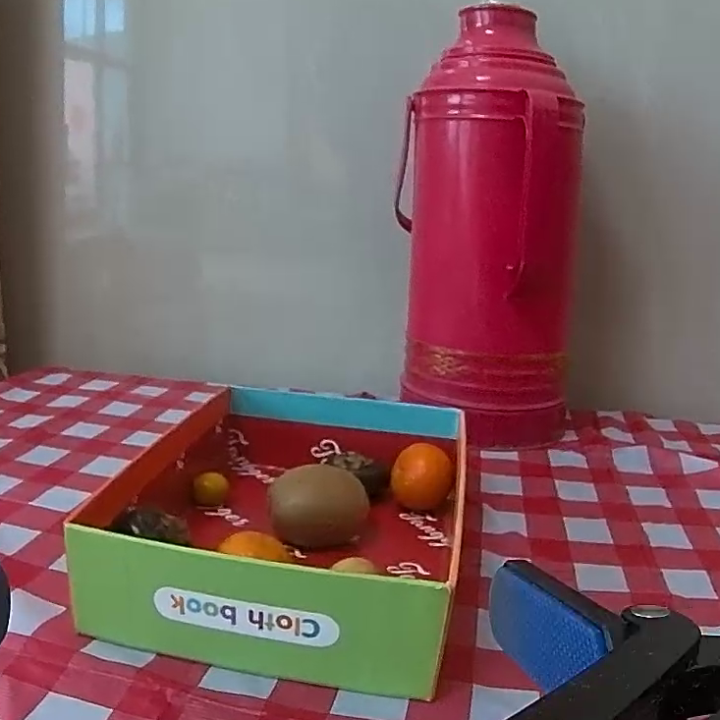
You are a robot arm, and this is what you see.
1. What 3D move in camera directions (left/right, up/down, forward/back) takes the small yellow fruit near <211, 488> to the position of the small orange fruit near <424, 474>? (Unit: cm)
right 13.1; up 0.9; back 1.1
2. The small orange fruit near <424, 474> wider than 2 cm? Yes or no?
Yes
